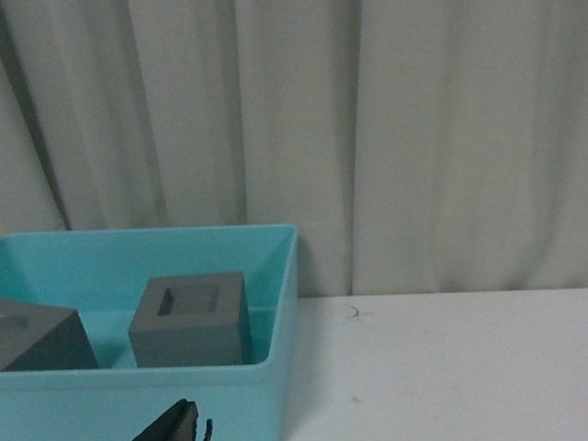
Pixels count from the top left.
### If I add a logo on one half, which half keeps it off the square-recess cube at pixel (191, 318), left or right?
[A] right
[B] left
[A]

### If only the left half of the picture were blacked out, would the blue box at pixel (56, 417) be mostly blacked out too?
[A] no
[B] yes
[B]

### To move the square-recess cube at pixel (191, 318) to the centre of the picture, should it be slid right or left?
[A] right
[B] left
[A]

